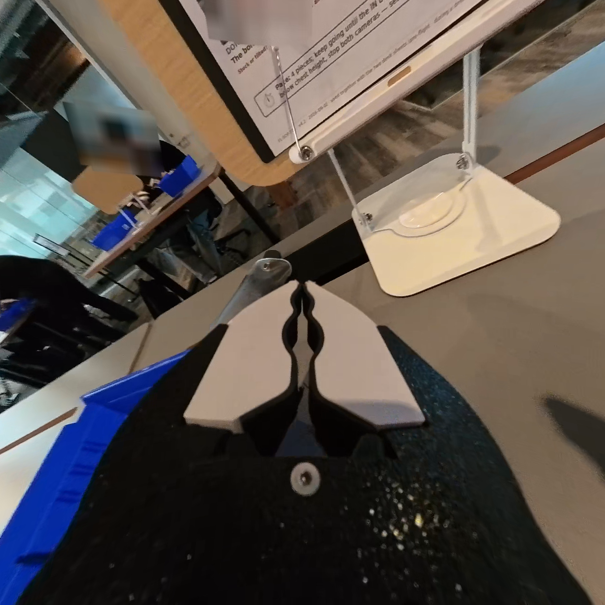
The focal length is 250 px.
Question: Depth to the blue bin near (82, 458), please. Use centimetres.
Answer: 29 centimetres

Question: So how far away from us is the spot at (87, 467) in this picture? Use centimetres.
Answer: 29 centimetres

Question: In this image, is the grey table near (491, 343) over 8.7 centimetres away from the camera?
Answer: yes

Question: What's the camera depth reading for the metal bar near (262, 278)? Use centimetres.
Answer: 42 centimetres

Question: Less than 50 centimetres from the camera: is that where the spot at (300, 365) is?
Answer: yes

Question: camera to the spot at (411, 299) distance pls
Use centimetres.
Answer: 27 centimetres

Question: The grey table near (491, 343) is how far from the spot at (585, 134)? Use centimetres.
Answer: 27 centimetres

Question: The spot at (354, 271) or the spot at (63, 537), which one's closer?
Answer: the spot at (63, 537)

